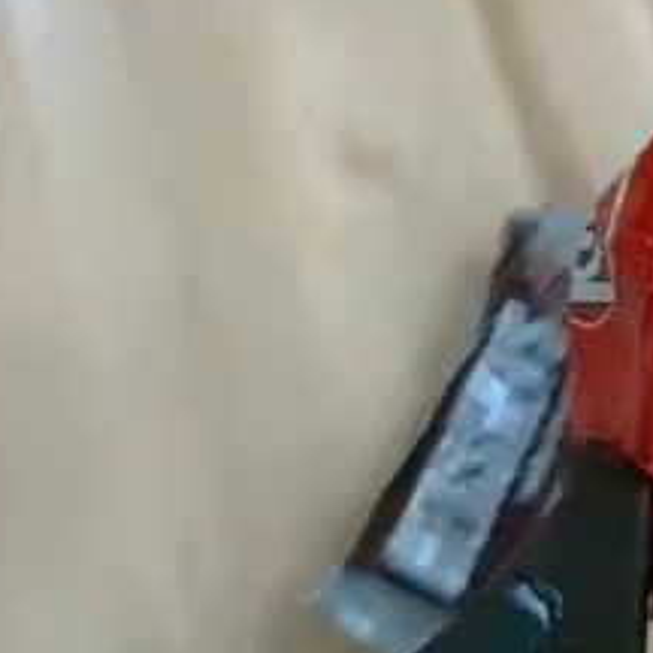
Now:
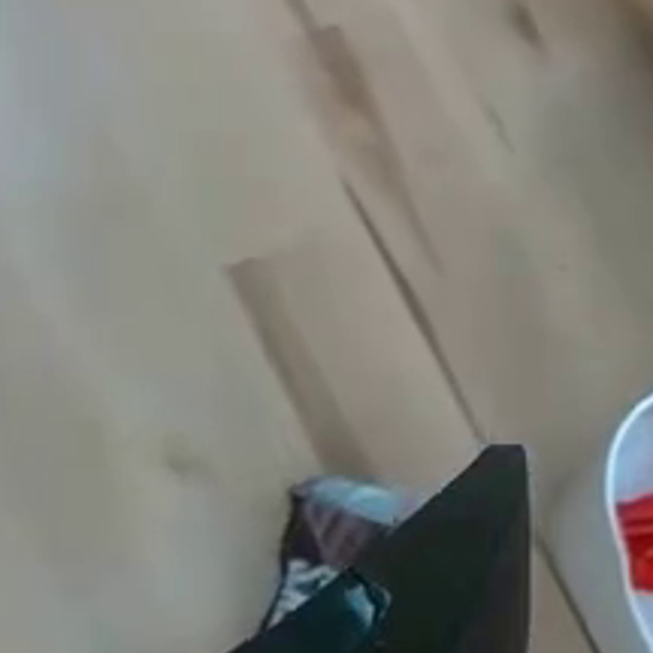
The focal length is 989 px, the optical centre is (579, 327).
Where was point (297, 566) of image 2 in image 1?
[513, 314]
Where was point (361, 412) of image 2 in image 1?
[604, 161]
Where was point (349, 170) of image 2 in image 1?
out of view
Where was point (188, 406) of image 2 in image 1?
[387, 93]
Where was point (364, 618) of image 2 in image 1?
on the gripper
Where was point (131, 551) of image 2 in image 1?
[282, 250]
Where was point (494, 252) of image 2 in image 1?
out of view
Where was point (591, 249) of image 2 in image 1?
out of view
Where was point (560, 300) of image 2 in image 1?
out of view
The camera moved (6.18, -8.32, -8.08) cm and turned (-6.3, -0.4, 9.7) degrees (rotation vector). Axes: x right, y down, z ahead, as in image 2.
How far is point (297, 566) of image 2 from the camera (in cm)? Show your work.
Match in image 1: (513, 314)
Lens distortion: small
Corrected for the turn = (513, 314) rotated by (6.3, 0.4, -9.7) degrees = (509, 216)
Disparity in y = 216 - 566 = -350 px
Pixels from centre = 216 - 327 = -111 px
Depth = (focal length · move down - pixels from centre · move ahead) / disparity = (989 · (-8.32) - (-111) · (-8.08)) / (-350) = (-8228.48 - 896.88) / (-350) = -9125.36 / (-350) = 26.1 cm
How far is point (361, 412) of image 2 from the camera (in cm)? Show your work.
Match in image 1: (604, 161)
Lens distortion: small
Corrected for the turn = (604, 161) rotated by (6.3, 0.4, -9.7) degrees = (573, 45)
Disparity in y = 45 - 412 = -367 px
Pixels from centre = 45 - 327 = -282 px
Depth = (focal length · move down - pixels from centre · move ahead) / disparity = (989 · (-8.32) - (-282) · (-8.08)) / (-367) = (-8228.48 - 2278.56) / (-367) = -10507.04 / (-367) = 28.6 cm
